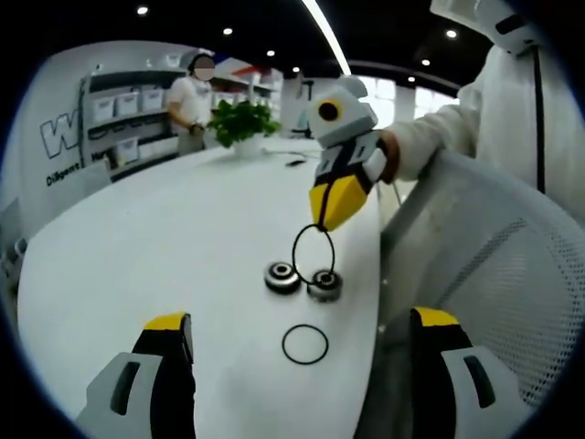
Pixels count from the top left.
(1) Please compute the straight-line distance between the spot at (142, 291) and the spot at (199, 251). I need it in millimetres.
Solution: It's about 113 millimetres.
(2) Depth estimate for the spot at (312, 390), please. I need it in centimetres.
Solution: Approximately 11.8 centimetres.
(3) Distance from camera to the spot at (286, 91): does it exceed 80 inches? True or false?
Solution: true
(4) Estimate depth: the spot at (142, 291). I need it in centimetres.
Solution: The depth is 18.6 centimetres.
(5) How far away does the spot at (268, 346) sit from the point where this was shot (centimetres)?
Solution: I'd estimate 15.6 centimetres.
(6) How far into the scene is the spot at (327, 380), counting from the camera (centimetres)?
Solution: It's about 12.7 centimetres away.
